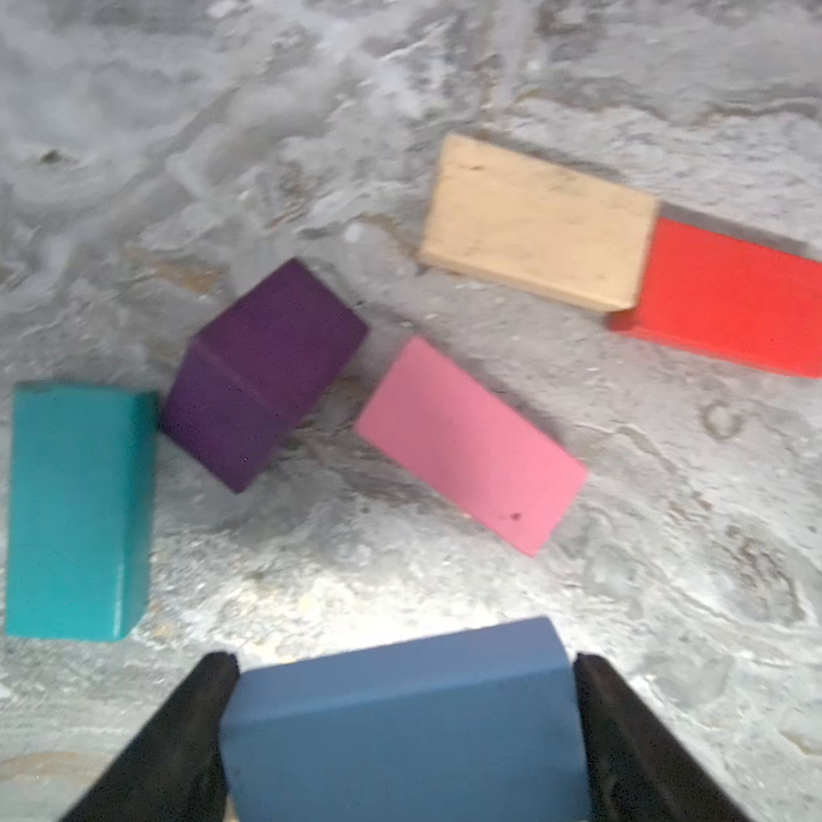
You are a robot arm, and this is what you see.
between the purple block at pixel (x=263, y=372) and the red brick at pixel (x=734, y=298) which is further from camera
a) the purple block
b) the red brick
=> b
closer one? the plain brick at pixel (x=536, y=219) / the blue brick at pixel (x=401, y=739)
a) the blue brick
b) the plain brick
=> a
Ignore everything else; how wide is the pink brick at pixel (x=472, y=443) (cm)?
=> 2.9 cm.
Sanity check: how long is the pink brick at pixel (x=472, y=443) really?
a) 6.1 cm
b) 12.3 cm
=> a
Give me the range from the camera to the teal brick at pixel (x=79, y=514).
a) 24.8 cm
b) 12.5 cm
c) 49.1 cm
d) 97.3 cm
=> b
